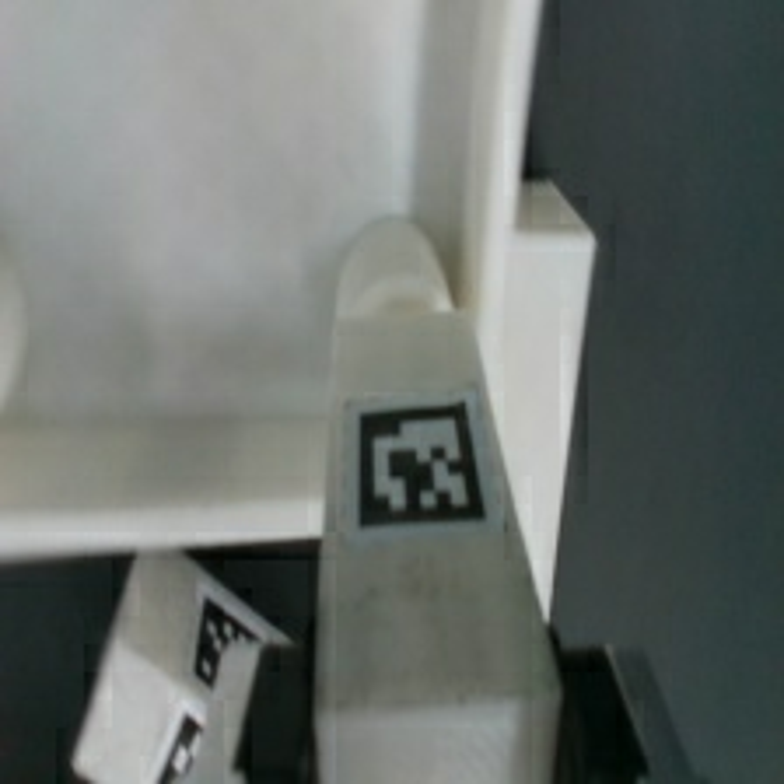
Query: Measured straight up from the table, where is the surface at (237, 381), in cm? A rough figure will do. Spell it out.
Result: zero centimetres
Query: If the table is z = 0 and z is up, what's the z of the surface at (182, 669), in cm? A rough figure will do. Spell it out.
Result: two centimetres
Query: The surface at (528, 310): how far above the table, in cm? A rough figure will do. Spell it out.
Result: three centimetres
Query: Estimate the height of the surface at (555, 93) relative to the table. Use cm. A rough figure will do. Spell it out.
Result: zero centimetres
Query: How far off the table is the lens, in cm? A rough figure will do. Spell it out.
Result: fifteen centimetres
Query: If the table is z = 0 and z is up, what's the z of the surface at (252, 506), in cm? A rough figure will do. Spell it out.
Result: two centimetres
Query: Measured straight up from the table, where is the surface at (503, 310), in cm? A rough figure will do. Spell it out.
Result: three centimetres
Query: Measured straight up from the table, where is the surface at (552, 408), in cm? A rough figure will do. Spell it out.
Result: three centimetres
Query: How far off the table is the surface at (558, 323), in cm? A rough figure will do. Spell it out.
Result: three centimetres
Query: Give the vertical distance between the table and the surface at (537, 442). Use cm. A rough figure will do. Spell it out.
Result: three centimetres
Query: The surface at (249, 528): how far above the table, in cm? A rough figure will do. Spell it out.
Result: two centimetres
